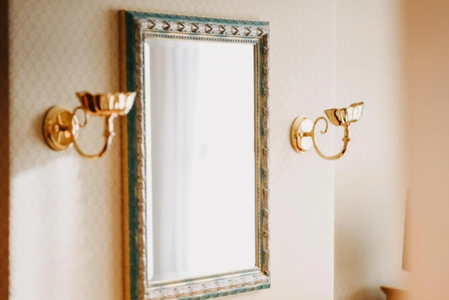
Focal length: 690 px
The depth of the sconce shell-shaped shade @ 107,103 is 1.50 m.
As the crow flies, the sconce shell-shaped shade @ 107,103 to the sconce scroll arm @ 105,134 is 0.07 m.
The segment joining pixel 195,46 and pixel 206,125 has a length of 0.20 m.
